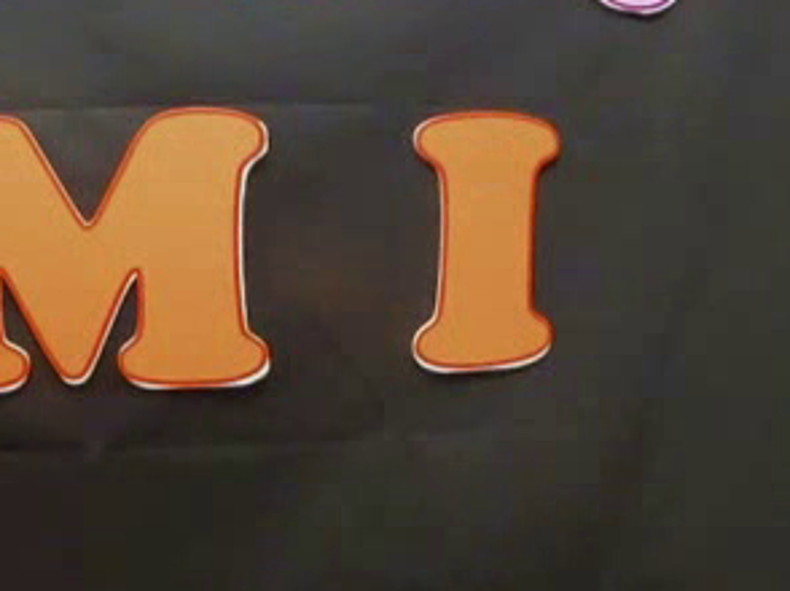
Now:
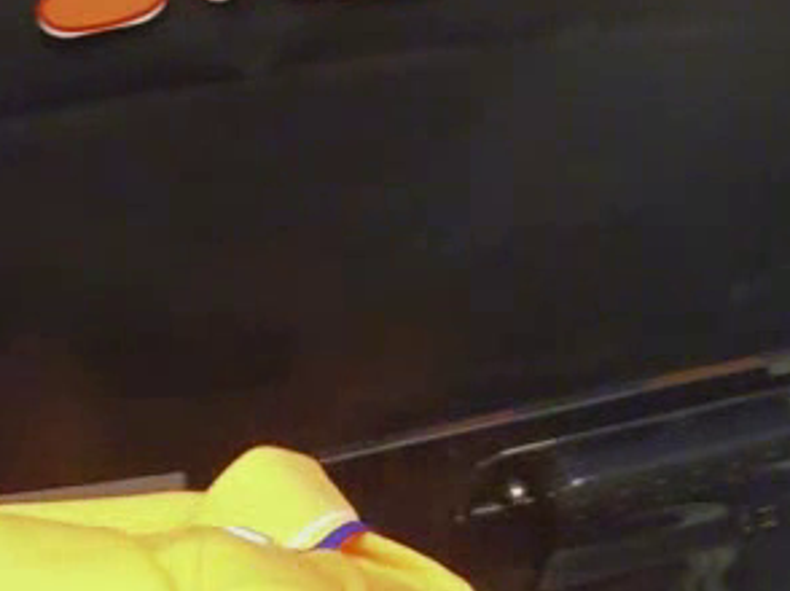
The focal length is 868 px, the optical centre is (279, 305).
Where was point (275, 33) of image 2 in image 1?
[117, 418]
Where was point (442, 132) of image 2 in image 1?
[245, 513]
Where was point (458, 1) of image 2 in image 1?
[278, 403]
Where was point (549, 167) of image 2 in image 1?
[338, 547]
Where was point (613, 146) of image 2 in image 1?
[400, 531]
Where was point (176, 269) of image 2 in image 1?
out of view
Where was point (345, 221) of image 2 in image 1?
[150, 579]
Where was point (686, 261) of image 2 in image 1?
out of view
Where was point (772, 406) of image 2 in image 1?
out of view
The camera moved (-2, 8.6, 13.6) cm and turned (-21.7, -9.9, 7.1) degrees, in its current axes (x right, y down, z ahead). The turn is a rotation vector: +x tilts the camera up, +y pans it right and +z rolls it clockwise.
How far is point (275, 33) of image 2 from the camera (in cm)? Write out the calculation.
In image 1: (117, 418)
Lens distortion: too large to triangulate
Depth ≈ 76.5 cm
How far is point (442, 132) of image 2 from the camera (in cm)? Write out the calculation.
In image 1: (245, 513)
Lens distortion: too large to triangulate
Depth ≈ 81.4 cm
